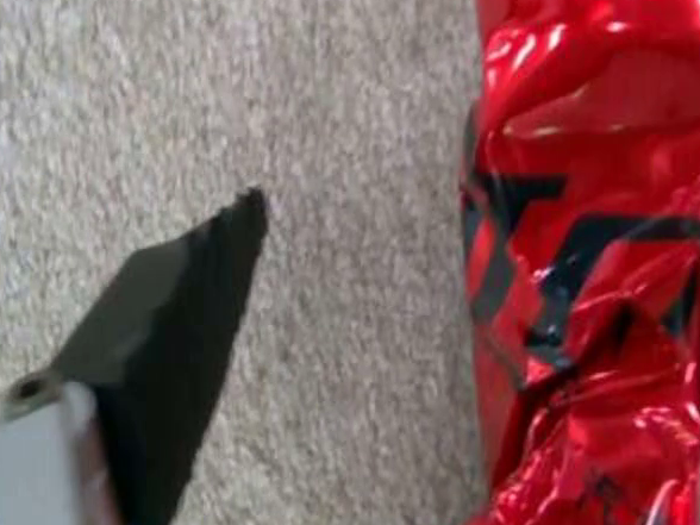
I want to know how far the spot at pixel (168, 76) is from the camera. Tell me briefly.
That's 0.142 meters.
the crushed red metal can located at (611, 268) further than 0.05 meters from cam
yes
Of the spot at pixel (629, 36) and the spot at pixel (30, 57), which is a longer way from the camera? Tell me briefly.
The spot at pixel (30, 57), by depth.
